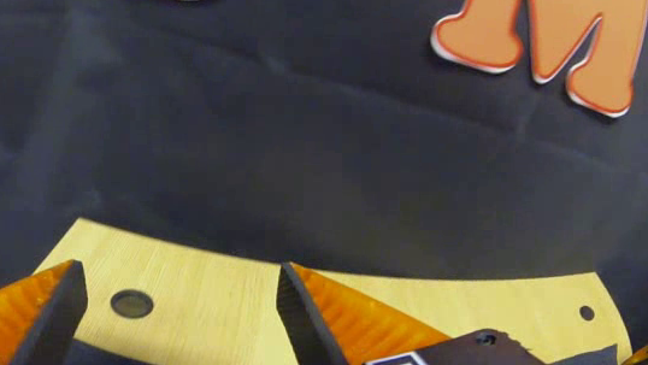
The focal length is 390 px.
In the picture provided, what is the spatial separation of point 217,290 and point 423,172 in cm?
33.2

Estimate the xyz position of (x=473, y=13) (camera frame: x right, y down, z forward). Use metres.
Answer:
(0.189, -0.198, 0.384)

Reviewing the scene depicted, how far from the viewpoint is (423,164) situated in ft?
1.656

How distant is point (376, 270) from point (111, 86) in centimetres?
54.4

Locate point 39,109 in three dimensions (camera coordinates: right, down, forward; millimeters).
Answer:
(-445, -120, 475)

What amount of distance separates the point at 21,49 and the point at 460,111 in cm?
62.4

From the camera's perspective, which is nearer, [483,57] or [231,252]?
[483,57]

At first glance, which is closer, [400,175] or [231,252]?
[400,175]

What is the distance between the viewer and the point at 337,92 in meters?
0.450

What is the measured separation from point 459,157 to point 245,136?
290mm

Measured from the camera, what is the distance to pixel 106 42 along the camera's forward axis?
1.378ft

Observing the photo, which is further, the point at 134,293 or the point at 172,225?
the point at 172,225

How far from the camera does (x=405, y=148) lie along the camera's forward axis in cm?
49.1

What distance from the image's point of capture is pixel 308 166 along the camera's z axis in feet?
1.701

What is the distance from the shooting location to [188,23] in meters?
0.404

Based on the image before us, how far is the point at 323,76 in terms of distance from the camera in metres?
0.441

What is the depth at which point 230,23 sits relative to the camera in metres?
0.404
